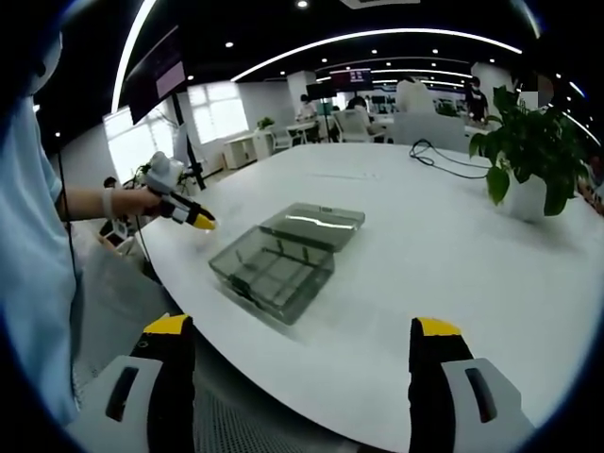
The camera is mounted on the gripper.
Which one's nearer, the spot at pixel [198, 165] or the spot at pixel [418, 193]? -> the spot at pixel [418, 193]
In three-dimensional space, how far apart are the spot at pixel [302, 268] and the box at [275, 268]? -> 47 millimeters
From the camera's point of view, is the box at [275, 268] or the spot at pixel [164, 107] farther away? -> the spot at pixel [164, 107]
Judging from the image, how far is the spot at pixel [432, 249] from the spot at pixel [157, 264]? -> 592 millimeters
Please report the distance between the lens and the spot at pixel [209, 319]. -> 251 millimeters
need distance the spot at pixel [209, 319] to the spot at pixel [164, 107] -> 5429 millimeters
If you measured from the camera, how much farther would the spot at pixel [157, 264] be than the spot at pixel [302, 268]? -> 86 millimeters
